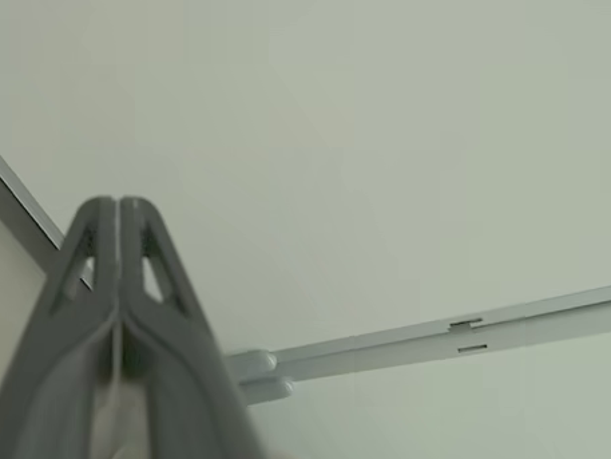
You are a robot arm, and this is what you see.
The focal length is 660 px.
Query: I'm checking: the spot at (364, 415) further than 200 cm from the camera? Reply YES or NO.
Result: NO
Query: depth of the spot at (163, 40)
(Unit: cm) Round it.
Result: 60 cm
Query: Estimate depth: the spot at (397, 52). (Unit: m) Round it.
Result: 0.64 m
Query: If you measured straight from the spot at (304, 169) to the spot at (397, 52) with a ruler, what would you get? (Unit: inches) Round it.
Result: 6 in
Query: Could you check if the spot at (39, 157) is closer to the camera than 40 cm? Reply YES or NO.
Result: NO
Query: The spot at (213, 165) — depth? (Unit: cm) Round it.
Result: 71 cm
